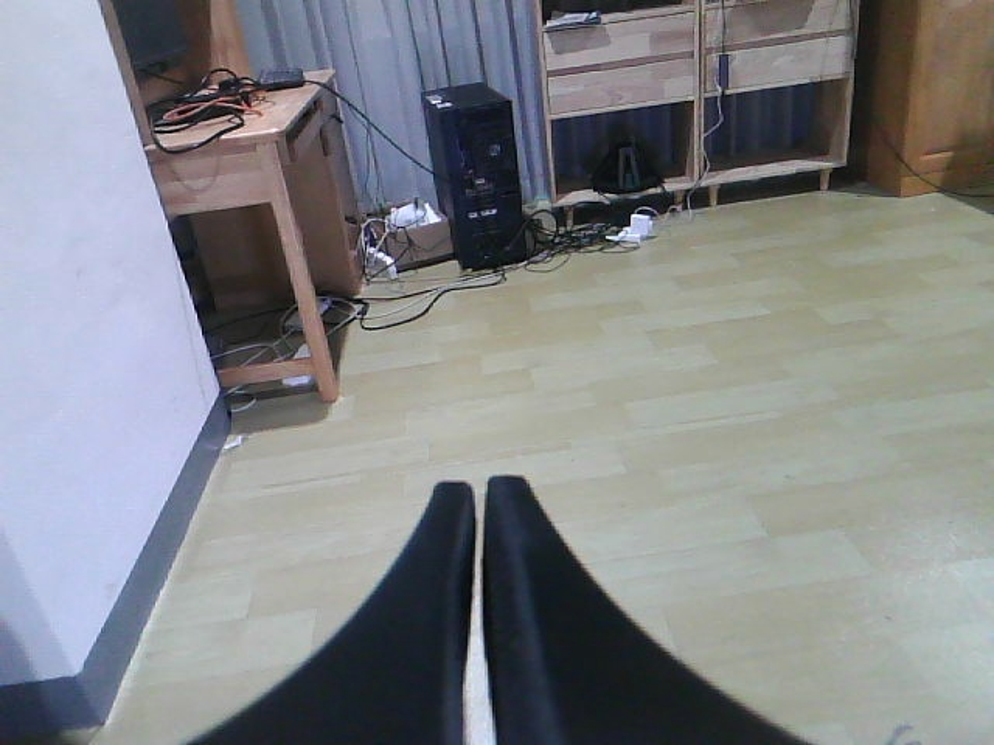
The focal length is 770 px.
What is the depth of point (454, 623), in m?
0.078
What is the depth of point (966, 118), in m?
2.849
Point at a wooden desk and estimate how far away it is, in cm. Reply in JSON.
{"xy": [235, 155], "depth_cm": 179.2}
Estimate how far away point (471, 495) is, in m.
0.114
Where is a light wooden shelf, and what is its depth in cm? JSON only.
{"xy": [699, 76], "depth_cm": 288.6}
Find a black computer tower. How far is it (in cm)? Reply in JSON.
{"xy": [474, 173], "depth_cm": 267.8}
